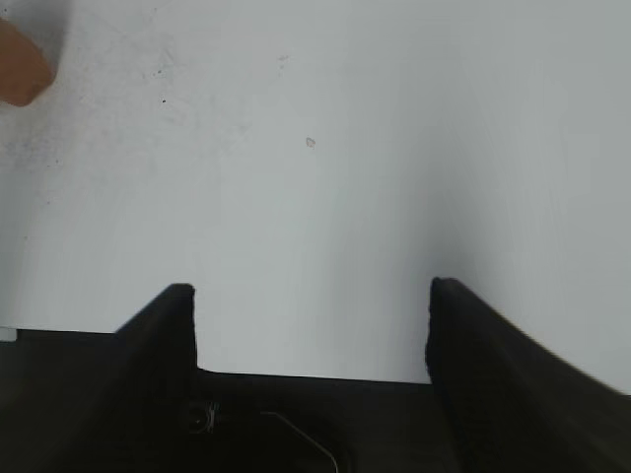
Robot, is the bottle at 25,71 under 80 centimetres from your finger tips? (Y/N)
Y

